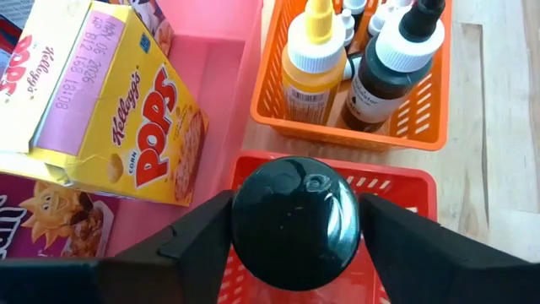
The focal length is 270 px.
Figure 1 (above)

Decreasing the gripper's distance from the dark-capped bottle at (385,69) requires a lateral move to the right.
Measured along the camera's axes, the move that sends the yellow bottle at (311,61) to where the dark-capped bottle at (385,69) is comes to 40 mm to the right, 0 mm down and 11 mm forward.
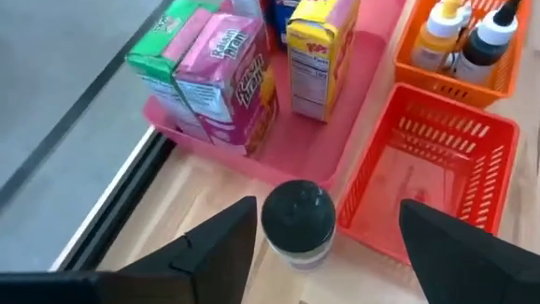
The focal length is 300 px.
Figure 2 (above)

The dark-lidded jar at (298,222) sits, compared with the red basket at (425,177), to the left in the photo.
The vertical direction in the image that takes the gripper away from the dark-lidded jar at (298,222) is up.
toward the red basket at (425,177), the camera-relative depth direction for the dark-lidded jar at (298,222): farther
